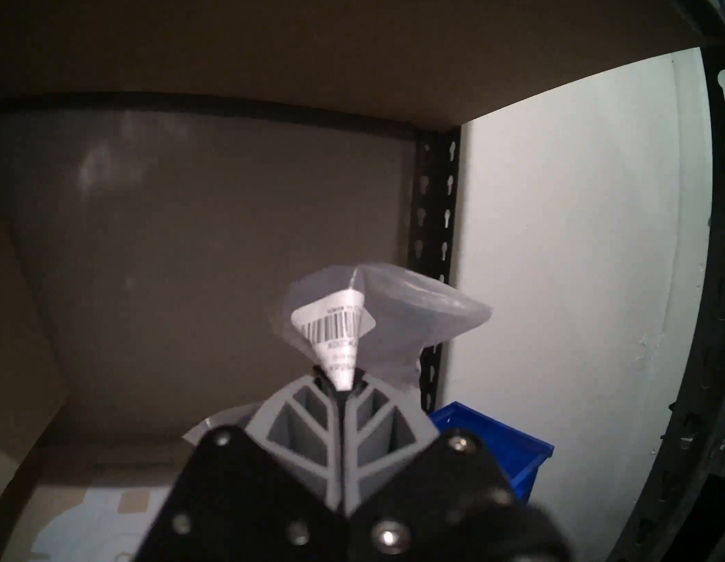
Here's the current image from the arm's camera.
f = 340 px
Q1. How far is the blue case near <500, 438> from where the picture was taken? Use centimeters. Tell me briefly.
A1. 29.9 cm from the camera.

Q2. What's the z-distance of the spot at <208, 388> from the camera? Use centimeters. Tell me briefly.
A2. 35.5 cm.

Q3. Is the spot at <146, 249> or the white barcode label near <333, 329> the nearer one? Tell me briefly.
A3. Closer: the white barcode label near <333, 329>

